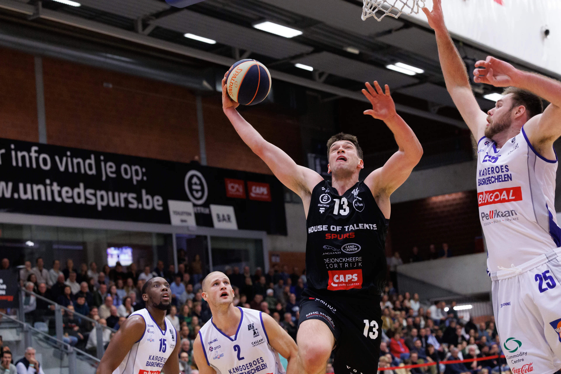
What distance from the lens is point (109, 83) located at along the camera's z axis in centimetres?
2278

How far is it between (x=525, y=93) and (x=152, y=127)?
20.6 m

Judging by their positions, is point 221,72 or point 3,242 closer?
point 3,242

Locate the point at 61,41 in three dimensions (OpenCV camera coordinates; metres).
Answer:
(-6.60, -4.40, 20.25)

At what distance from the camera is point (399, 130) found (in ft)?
16.6

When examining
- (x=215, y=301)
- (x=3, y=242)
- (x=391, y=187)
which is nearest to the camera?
(x=391, y=187)

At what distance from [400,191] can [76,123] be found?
13696 millimetres

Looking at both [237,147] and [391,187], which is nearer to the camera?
[391,187]

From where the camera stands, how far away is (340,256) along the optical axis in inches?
205

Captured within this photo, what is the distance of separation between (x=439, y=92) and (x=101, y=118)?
39.0 feet

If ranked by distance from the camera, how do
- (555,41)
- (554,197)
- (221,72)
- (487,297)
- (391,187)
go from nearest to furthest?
(554,197) < (391,187) < (555,41) < (221,72) < (487,297)

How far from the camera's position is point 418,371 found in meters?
17.2

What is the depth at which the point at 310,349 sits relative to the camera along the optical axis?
483 centimetres

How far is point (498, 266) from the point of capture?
4.32m

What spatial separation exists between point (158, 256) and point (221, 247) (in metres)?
2.68

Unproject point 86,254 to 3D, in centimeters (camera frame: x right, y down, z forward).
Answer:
(-588, 206, 2036)

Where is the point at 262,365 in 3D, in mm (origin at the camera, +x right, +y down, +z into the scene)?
(-165, 1660, 6223)

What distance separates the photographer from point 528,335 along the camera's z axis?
411 cm

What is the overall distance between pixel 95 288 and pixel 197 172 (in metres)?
7.00

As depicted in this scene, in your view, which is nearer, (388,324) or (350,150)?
(350,150)

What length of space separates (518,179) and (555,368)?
3.87 ft

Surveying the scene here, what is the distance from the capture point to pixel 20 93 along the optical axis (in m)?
20.5

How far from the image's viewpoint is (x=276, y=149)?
577 cm
